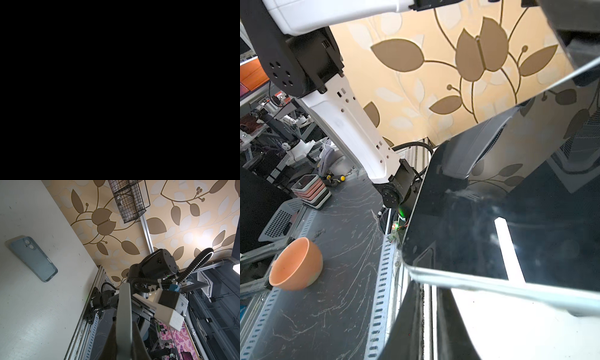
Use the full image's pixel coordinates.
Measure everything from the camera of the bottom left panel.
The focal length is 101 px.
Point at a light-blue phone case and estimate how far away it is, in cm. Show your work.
Location: (34, 257)
Endpoints: (26, 265), (41, 249)
Size in the image = √((41 − 26)² + (265 − 249)²) = 22 px
Physical size ≈ 7.6 cm
Depth = focal length × physical size / size in the image = 101 × 7.6 / 22 = 34.9 cm
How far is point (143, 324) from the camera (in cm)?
21.2
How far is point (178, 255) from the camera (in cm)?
73.0
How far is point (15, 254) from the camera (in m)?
0.305
